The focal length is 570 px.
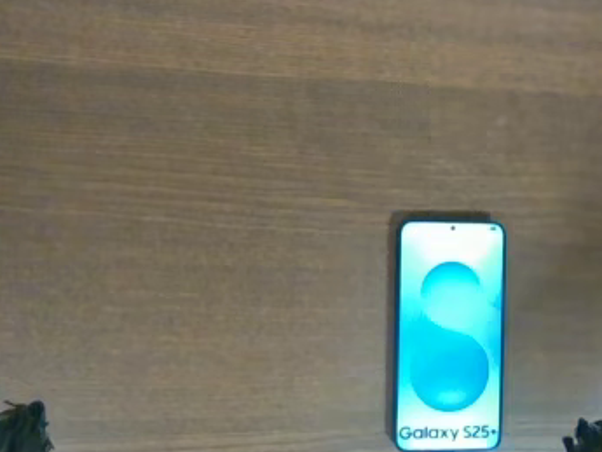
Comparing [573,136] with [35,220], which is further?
[573,136]

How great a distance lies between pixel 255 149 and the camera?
1.273 feet

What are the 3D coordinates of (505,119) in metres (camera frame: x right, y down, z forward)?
(0.146, -0.076, 0.402)

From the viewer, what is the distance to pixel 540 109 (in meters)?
0.405

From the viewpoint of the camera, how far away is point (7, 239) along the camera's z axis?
0.373 meters

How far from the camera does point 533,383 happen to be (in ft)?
1.298

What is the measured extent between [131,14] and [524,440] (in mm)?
401

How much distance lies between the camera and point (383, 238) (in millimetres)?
392

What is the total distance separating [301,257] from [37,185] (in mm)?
179

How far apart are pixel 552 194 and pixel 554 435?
174 millimetres

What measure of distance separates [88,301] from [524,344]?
0.302 metres

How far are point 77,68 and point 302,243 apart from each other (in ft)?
0.617

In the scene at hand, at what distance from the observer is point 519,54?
1.330 feet

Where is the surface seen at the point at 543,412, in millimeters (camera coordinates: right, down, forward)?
(175, 135, 396)

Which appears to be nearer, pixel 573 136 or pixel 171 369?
pixel 171 369

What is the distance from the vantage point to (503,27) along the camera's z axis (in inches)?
15.96

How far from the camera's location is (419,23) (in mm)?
400

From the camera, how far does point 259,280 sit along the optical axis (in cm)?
38.4

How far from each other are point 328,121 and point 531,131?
0.147 m

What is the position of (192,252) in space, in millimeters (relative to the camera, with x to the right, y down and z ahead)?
(-72, 18, 382)
